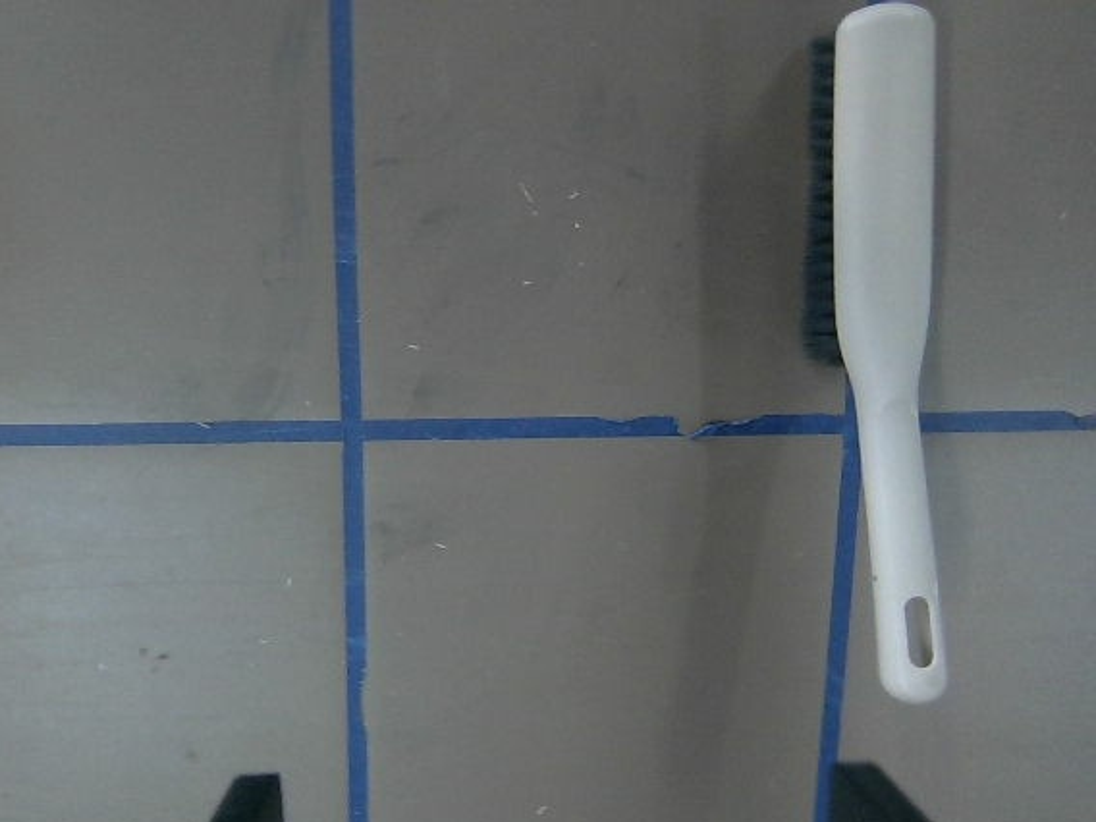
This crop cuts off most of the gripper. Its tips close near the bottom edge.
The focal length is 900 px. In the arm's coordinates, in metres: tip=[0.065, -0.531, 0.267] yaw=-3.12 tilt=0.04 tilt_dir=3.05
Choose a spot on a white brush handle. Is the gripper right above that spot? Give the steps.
White brush handle: at (884, 43)
Where the gripper would land: (487, 527)
Gap right in the image: about 0.155 m
Gap up in the image: about 0.196 m
Image right, in the arm's axes = (cos(yaw), sin(yaw)) = (cos(-3.12), sin(-3.12)) = (-1.000, -0.022)
Image up, in the arm's axes = (-sin(yaw), cos(yaw)) = (0.022, -1.000)
Move = gap right * image right + gap up * image up = 0.155 * (-1.000, -0.022) + 0.196 * (0.022, -1.000) = (-0.151, -0.199) m
Goal = tip + move = (0.065, -0.531) + (-0.151, -0.199) = (-0.086, -0.730) m
Distance to move = sqrt((-0.151)^2 + (-0.199)^2) = 0.250 m
Lined up (within 0.02 m)? 0.250 >= 0.02, so no
